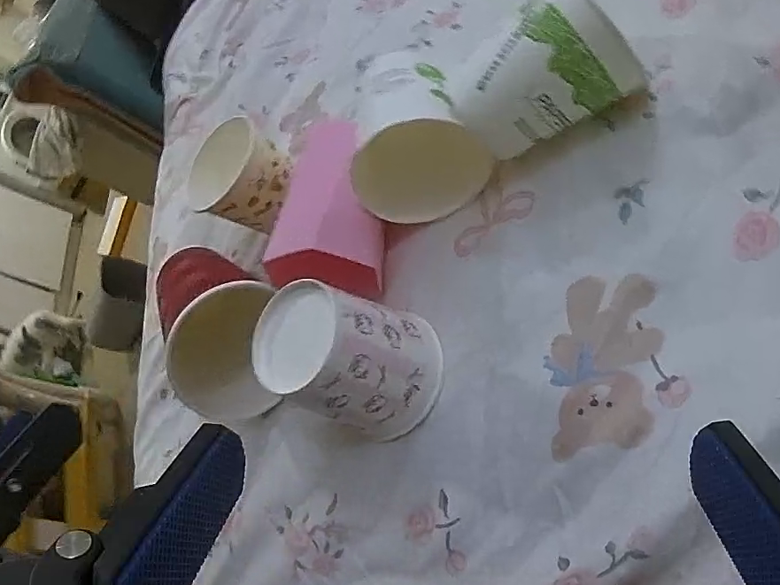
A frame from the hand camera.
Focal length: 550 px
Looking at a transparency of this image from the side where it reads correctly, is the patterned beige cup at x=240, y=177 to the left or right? Left
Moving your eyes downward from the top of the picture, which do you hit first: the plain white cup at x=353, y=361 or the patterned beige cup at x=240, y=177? The patterned beige cup
